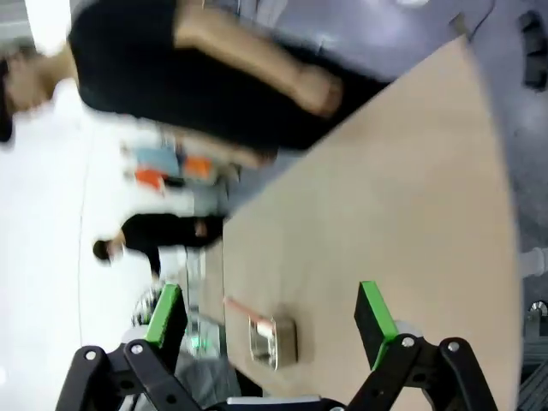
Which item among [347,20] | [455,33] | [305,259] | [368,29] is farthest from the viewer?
[347,20]

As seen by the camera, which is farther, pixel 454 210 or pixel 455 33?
pixel 455 33

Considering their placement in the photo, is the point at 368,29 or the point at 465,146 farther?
the point at 368,29

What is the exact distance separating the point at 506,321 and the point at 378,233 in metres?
0.24

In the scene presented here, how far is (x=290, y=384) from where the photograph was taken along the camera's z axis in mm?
677

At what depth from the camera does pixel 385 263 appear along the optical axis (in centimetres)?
44.1

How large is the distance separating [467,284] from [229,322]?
103.4 cm

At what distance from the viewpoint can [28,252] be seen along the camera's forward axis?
12.944 feet

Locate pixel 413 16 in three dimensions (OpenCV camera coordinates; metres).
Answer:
(0.793, -1.112, 1.411)

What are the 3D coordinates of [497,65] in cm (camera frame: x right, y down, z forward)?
(96.6, -63.2, 99.5)

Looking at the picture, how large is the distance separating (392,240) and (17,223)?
5.67m

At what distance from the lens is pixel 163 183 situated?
5396mm

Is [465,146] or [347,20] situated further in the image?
[347,20]

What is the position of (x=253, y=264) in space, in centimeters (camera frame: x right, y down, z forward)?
(-6.7, 16.9, 97.4)

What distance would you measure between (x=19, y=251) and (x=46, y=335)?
144.1cm

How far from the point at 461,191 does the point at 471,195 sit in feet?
0.05

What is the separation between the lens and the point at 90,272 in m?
4.53

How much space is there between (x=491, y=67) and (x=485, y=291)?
1.26 meters

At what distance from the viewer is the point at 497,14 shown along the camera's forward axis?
92.6cm

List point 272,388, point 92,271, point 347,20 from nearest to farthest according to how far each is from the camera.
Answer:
point 272,388 → point 347,20 → point 92,271

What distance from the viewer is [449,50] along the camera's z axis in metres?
0.33

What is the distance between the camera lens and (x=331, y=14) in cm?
222.7

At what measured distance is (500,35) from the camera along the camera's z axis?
945 mm
